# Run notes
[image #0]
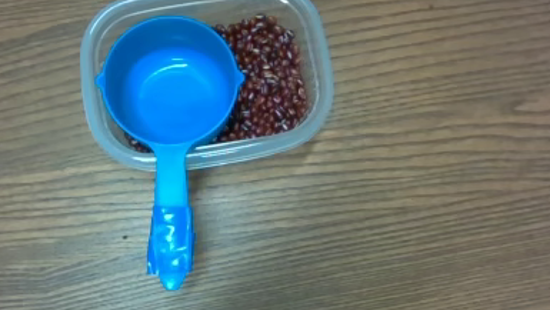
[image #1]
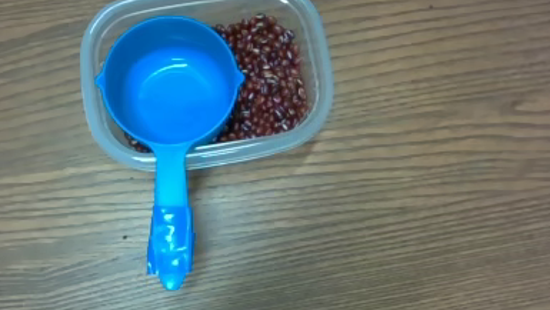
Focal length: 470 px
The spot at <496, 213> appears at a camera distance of thirty-eight centimetres.
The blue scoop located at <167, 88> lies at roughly thirty-three centimetres from the camera.
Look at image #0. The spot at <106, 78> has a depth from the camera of twenty-nine centimetres.
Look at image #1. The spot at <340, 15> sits forty centimetres from the camera.
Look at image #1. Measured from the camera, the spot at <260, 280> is thirty-five centimetres away.
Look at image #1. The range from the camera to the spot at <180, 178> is twenty-eight centimetres.
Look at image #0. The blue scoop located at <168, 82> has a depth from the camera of thirty-three centimetres.
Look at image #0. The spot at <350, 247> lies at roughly thirty-six centimetres from the camera.
